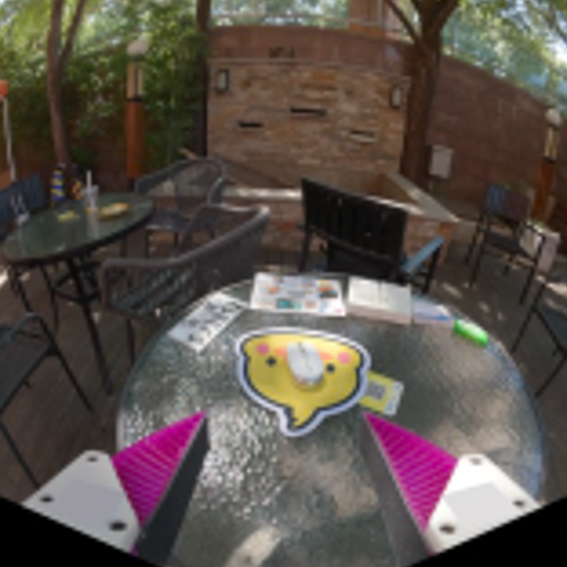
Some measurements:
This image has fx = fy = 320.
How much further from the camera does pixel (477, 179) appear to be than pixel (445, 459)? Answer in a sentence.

It's 4075 mm deeper.

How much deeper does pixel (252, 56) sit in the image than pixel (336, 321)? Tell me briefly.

Around 2699 mm, I think.

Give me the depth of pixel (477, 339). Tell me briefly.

622 mm or so.

